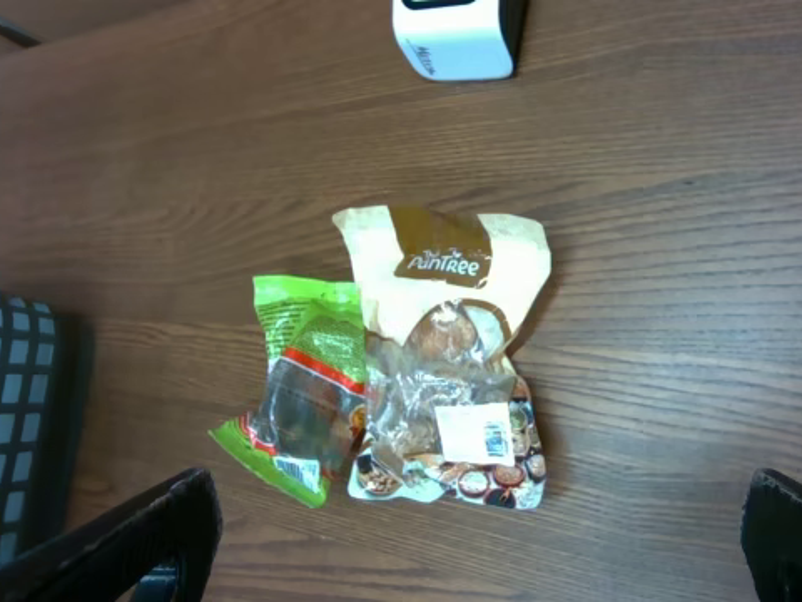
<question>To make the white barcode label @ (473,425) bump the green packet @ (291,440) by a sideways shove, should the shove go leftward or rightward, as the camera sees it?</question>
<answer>leftward</answer>
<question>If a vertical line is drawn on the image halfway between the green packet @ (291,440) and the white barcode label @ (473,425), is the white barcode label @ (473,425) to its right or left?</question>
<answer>right</answer>
